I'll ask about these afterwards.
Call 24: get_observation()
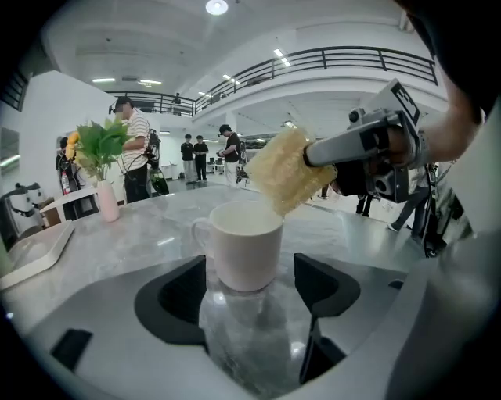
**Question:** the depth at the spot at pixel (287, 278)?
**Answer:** 14.1 cm.

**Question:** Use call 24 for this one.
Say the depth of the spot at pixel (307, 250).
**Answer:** 19.5 cm.

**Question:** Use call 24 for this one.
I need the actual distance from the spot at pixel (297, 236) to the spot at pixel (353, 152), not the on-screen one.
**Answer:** 19.6 cm.

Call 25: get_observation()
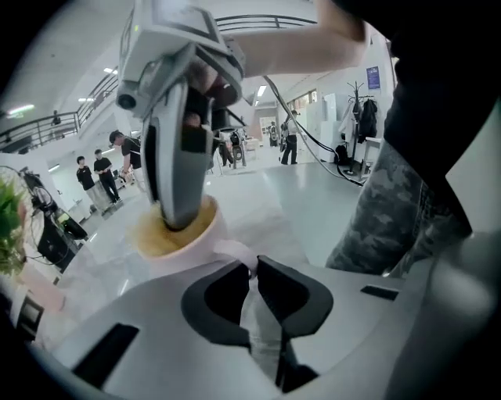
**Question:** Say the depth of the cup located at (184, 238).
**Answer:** 10.0 cm.

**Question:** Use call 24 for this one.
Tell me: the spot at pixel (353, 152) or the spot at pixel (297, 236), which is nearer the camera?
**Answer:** The spot at pixel (353, 152).

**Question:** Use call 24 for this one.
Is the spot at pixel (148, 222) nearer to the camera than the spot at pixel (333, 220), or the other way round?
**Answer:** The spot at pixel (148, 222).

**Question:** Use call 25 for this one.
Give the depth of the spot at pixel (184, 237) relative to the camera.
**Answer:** 10.1 cm.

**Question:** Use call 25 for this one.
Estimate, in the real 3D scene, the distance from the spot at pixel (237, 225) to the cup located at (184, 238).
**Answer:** 11.6 cm.

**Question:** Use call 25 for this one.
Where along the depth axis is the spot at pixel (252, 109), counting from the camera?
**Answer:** 13.1 cm.

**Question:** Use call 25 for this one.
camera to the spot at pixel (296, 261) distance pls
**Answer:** 13.7 cm.

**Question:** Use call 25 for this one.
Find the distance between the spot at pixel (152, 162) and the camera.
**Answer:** 10.3 cm.

